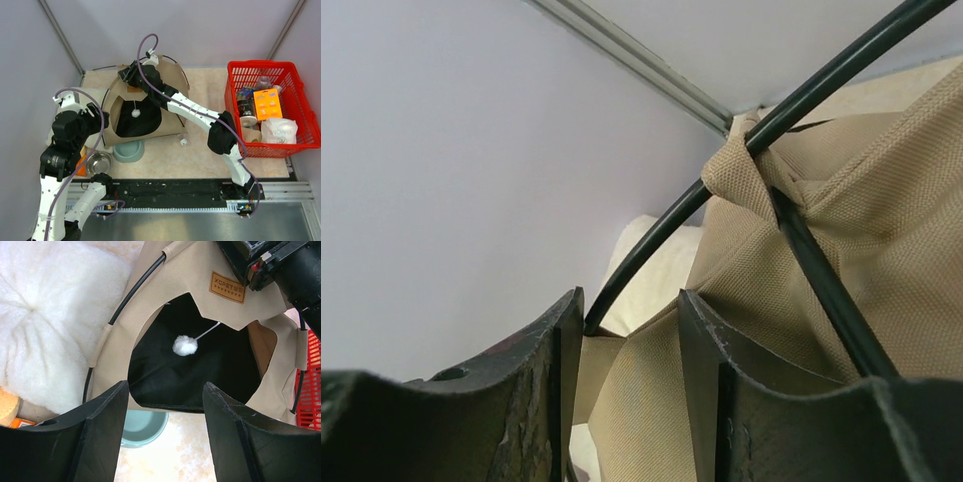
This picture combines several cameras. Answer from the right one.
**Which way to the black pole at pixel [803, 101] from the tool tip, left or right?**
Right

